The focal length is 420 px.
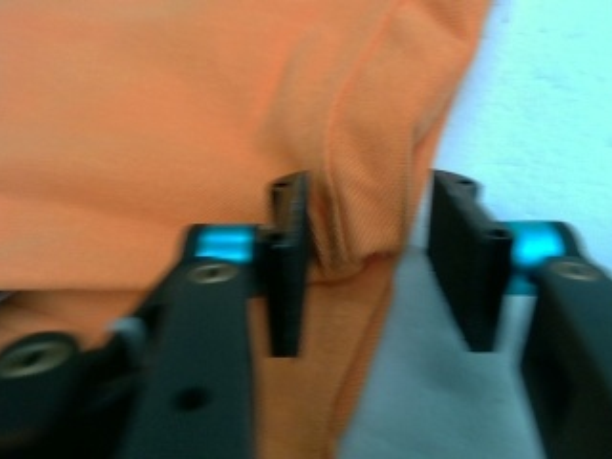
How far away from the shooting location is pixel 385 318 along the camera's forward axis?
96 mm

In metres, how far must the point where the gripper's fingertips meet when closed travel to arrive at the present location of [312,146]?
0.03

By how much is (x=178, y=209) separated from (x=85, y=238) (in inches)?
1.20

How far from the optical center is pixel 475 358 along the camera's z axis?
94 millimetres

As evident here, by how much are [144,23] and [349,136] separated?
11.6cm

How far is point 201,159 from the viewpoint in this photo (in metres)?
0.13

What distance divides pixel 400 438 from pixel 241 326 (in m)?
0.05

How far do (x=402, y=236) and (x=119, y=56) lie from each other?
0.459 feet

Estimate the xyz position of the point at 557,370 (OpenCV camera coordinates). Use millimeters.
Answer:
(39, 22, 61)

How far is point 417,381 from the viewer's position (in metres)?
0.10

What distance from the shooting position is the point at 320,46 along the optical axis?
0.14 meters

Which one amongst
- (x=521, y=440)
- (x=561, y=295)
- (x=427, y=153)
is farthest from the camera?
(x=427, y=153)

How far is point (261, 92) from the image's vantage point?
0.456ft

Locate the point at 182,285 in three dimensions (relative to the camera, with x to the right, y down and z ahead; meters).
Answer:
(-0.021, 0.010, 0.072)

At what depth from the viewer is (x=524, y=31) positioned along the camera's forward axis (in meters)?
0.13

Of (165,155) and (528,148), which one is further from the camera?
(165,155)

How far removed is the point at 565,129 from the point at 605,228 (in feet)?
0.11

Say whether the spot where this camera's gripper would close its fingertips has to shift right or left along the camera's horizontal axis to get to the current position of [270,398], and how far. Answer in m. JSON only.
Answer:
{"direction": "left", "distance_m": 0.025}

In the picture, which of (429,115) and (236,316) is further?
(429,115)

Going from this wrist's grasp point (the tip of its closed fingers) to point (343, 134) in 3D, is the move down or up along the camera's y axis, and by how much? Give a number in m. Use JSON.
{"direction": "up", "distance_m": 0.032}

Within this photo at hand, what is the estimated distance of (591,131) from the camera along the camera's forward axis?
0.362ft

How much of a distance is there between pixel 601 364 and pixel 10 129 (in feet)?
0.65

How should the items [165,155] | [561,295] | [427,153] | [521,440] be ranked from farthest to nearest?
[165,155] → [427,153] → [521,440] → [561,295]

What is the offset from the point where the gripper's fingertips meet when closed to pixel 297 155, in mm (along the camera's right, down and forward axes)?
(-19, -27, 8)

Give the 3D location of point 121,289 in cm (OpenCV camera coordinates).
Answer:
(-5.1, 1.7, 11.9)

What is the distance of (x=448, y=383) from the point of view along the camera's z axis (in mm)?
94

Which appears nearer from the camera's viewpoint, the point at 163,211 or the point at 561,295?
the point at 561,295
